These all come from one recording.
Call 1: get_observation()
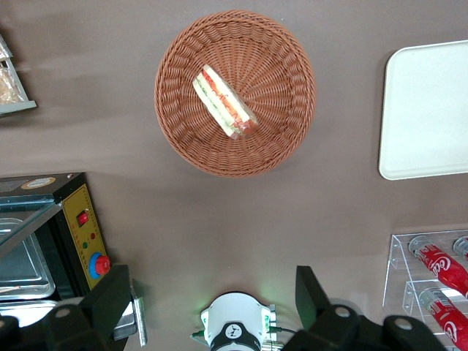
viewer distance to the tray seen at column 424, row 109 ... 56.8 cm
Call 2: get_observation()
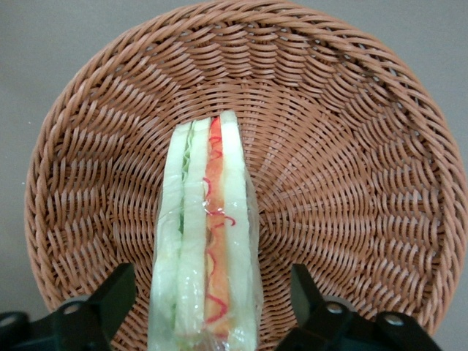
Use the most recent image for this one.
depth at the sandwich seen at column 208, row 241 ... 14.0 cm
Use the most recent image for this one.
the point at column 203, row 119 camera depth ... 19.8 cm
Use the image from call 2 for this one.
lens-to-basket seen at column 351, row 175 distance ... 21.9 cm
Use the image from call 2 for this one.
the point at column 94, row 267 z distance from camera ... 22.5 cm
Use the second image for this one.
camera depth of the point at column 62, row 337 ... 9.0 cm
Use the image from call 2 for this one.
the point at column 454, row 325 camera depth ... 24.8 cm
